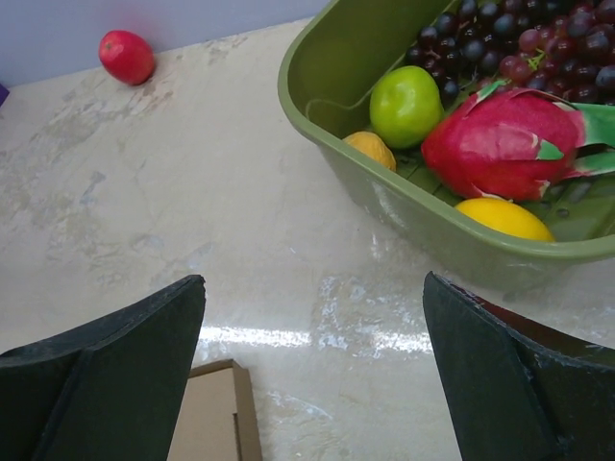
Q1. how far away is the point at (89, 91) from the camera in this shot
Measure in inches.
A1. about 26.0 in

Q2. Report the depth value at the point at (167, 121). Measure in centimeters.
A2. about 56.8 cm

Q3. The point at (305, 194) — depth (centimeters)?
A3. about 44.6 cm

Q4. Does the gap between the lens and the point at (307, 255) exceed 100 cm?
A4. no

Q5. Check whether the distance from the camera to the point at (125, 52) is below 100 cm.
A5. yes

